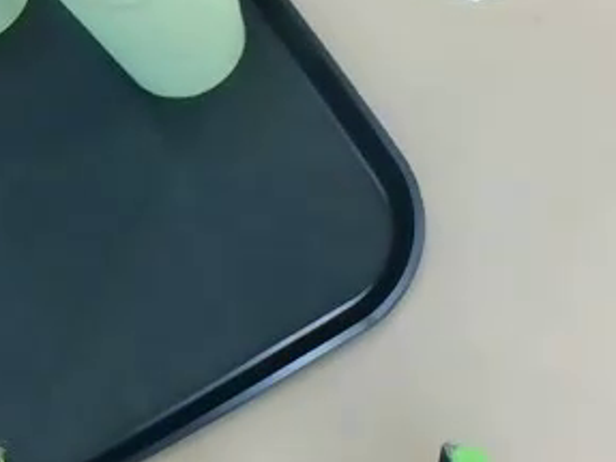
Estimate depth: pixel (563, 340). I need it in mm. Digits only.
346
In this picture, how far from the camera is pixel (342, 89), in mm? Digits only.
371
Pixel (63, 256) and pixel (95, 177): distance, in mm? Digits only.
44
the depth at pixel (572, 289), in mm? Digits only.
352
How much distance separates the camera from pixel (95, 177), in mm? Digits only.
382
